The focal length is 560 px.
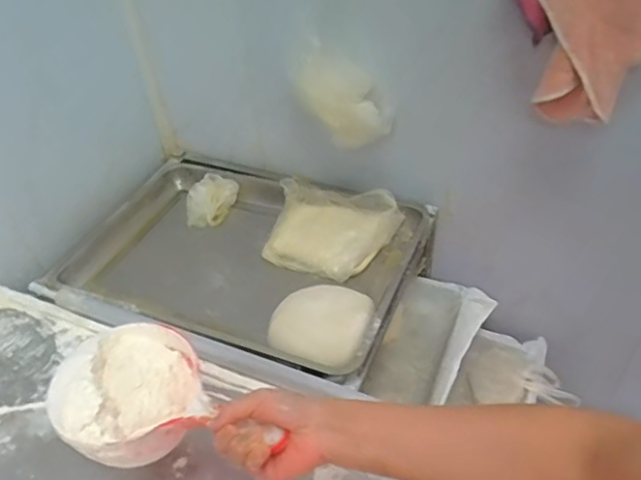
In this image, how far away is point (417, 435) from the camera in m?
0.465

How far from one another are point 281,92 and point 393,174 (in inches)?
10.78

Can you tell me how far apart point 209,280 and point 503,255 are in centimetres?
62.1

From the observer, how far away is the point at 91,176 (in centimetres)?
117.8

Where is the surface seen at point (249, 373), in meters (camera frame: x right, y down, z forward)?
(-0.100, 0.187, 0.791)

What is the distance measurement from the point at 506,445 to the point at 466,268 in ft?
2.819

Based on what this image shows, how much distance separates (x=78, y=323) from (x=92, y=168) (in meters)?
0.413

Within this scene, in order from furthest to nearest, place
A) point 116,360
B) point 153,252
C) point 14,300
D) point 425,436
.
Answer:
1. point 153,252
2. point 14,300
3. point 116,360
4. point 425,436

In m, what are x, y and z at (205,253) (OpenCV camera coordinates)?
(-0.225, 0.026, 1.101)

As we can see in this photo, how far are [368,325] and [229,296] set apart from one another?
0.965ft

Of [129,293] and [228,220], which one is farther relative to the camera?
[228,220]

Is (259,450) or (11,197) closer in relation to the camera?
(259,450)

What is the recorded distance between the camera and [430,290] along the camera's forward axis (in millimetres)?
1223

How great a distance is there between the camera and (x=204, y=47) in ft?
3.649

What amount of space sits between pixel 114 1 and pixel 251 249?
1.825 feet

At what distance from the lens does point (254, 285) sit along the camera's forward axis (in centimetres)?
105.1

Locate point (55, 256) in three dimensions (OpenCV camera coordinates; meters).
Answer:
(-0.515, 0.033, 1.093)

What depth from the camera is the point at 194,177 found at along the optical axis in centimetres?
130.7

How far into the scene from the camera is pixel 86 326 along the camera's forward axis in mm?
889

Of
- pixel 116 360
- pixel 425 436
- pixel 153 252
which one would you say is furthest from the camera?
pixel 153 252

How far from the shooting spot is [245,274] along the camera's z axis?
3.509 feet

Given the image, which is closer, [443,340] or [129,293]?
[129,293]

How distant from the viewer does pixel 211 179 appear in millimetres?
1244
